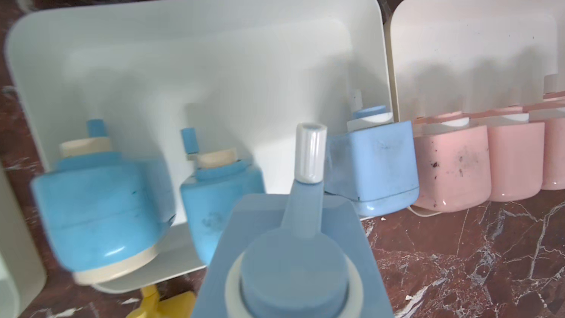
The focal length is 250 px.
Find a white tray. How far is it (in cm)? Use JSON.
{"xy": [236, 65], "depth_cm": 22.9}
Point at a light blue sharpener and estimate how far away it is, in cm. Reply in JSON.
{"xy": [106, 205], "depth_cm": 14.5}
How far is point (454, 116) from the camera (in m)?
0.21
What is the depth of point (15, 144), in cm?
20.1
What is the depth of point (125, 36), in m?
0.20
